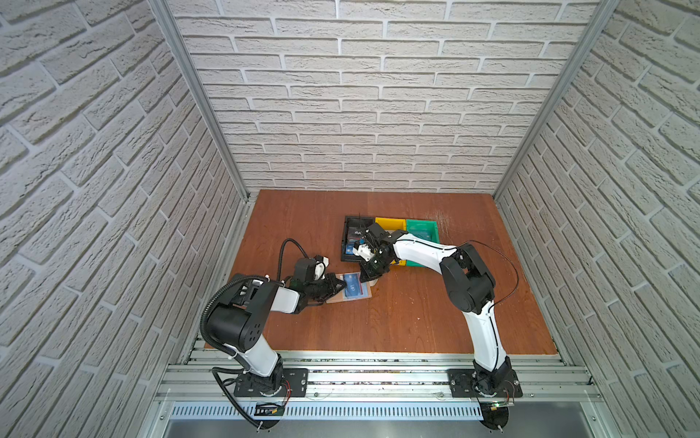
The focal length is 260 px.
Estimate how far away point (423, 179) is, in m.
1.23
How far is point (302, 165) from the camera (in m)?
1.16
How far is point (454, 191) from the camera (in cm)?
127.4
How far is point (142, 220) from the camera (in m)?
0.67
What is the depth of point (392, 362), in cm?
82.5
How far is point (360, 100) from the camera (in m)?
0.94
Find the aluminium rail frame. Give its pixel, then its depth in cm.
(356, 378), 78.9 cm
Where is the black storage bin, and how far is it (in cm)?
(353, 227), 109.6 cm
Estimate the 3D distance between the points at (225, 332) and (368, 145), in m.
0.85
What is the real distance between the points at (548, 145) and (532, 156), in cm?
9.1
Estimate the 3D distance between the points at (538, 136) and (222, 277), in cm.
131.4
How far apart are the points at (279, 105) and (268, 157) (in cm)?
24.7
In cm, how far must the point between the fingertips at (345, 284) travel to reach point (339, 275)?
4.6
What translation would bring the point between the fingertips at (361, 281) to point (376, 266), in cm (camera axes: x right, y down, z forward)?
5.0, -7.1, -10.1
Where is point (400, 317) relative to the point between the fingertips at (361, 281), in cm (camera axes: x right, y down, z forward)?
13.0, 10.1, -7.5
